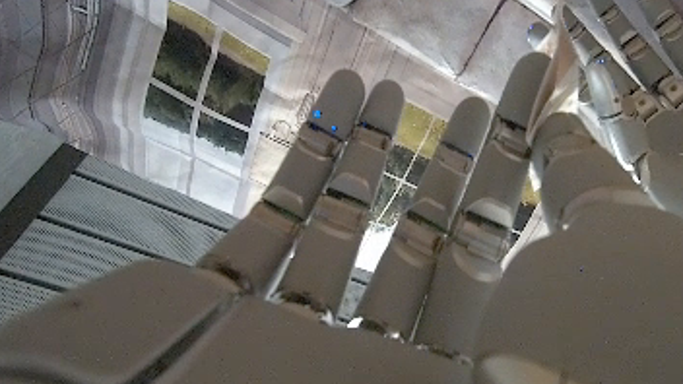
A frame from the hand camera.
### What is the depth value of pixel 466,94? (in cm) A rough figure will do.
69 cm

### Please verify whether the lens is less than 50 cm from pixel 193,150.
No

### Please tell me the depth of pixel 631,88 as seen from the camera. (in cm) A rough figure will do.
29 cm

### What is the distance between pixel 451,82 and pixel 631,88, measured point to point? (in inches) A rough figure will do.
16 in

